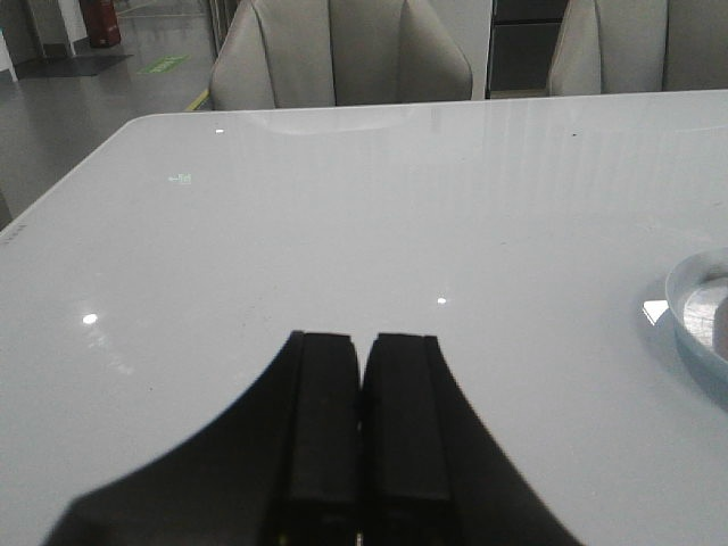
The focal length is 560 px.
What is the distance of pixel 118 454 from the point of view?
0.30m

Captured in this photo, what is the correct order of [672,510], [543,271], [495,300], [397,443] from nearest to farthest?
[397,443] < [672,510] < [495,300] < [543,271]

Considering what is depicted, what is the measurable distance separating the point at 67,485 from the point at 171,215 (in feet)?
1.04

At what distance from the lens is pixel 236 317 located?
0.41m

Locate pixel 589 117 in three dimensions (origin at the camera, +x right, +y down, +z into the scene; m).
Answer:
(0.308, -0.178, 0.769)

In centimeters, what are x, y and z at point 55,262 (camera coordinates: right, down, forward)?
(-27.1, 1.3, 49.1)

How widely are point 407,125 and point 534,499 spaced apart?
2.412 feet

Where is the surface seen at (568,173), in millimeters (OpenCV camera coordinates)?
(220, -80, 606)

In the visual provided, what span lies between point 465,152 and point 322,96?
525mm

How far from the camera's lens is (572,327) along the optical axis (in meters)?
0.38

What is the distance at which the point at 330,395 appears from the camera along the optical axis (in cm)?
9.2

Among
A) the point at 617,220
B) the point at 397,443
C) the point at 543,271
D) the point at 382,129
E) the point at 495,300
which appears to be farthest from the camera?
the point at 382,129

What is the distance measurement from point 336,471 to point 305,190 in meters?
0.54

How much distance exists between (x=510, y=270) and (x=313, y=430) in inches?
15.01

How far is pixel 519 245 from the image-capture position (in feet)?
1.56

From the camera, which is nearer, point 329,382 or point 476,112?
point 329,382

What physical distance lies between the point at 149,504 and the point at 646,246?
48.0 cm

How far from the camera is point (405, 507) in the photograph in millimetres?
71

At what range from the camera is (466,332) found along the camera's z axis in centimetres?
38.0

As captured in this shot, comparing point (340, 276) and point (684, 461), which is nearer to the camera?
point (684, 461)

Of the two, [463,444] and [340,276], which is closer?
[463,444]

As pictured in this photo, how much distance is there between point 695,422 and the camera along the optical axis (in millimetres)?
304

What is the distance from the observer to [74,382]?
356 millimetres
